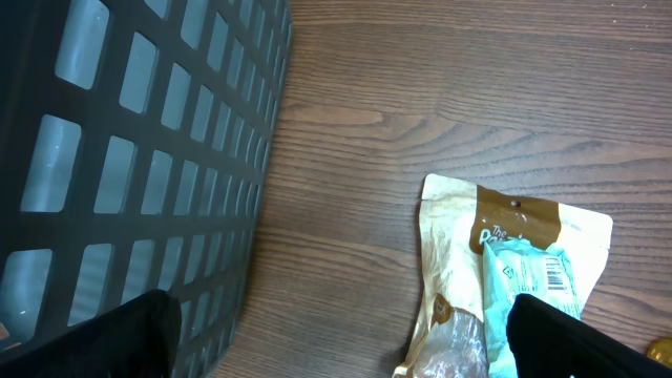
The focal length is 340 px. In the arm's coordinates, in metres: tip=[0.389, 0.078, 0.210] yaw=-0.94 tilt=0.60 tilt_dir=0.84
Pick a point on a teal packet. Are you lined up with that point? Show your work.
Teal packet: at (526, 269)
Going straight down, the gripper lands at: (369, 257)
Offset right in the image ≈ 0.116 m
Offset up in the image ≈ -0.003 m
Image right, in the arm's axes = (cos(yaw), sin(yaw)) = (cos(-0.94), sin(-0.94)) = (0.590, -0.808)
Image up, in the arm's axes = (-sin(yaw), cos(yaw)) = (0.808, 0.590)
Move = offset right * image right + offset up * image up = 0.116 * (0.590, -0.808) + (-0.003) * (0.808, 0.590) = (0.066, -0.095) m
Target = tip + move = (0.389, 0.078) + (0.066, -0.095) = (0.455, -0.017) m
Length of the move = sqrt(0.066^2 + (-0.095)^2) = 0.116 m
Lined up (within 0.02 m)? 0.116 >= 0.02, so no
